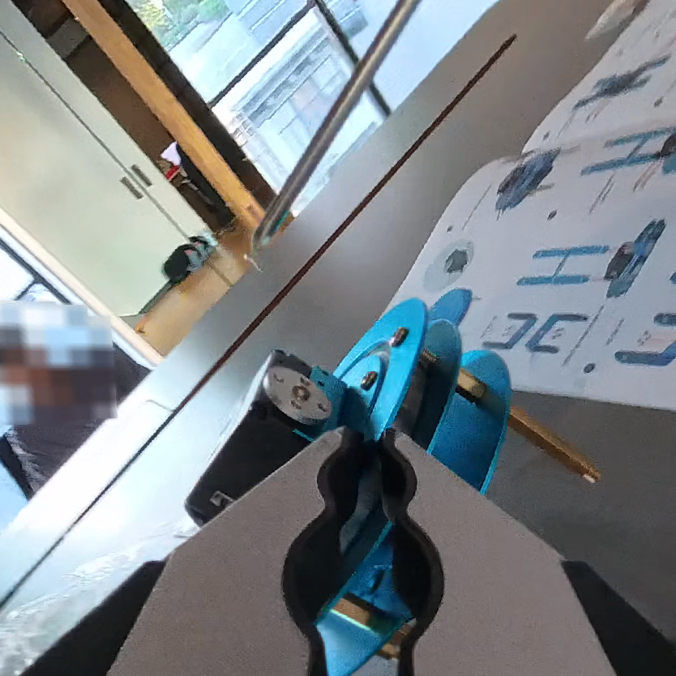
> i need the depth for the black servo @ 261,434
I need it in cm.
17.1 centimeters
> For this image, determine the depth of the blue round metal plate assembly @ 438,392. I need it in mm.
158 millimeters
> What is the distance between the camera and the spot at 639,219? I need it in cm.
33.0 centimeters
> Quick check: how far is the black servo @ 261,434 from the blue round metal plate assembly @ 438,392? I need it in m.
0.048 meters
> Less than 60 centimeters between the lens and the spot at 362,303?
Yep
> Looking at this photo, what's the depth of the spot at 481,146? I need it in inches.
23.2 inches
